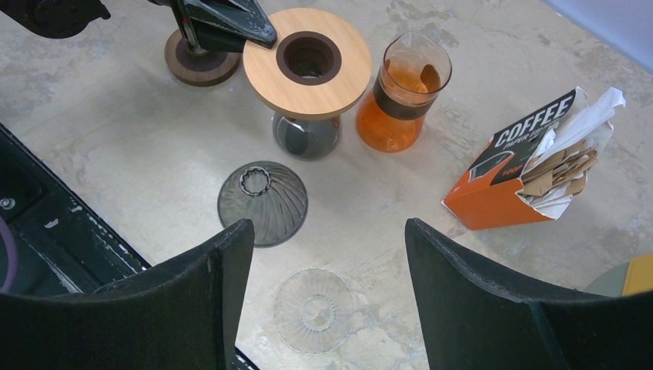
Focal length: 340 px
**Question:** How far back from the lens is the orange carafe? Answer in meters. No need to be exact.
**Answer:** 0.39 m

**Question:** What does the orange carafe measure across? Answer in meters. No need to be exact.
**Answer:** 0.06 m

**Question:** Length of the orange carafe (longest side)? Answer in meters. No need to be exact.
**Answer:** 0.14 m

